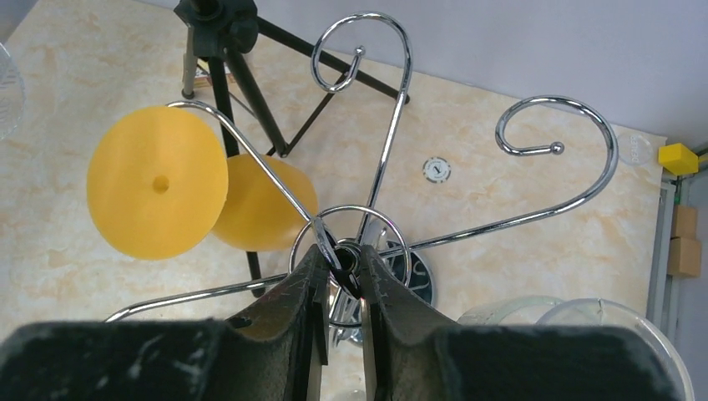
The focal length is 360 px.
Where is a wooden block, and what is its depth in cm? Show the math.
Pixel: (685, 246)
Edges: (683, 276), (685, 238)
Apparent size = √((685 − 683)² + (276 − 238)²) = 38 px
Real size ≈ 5.3 cm
Distance from the camera = focal length × real size ÷ apparent size = 360 × 5.3 ÷ 38 = 50.2 cm
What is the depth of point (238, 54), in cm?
31.9
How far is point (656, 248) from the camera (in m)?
0.482
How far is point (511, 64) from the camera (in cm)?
50.5
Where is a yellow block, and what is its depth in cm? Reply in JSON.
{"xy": [677, 158], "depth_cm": 48.7}
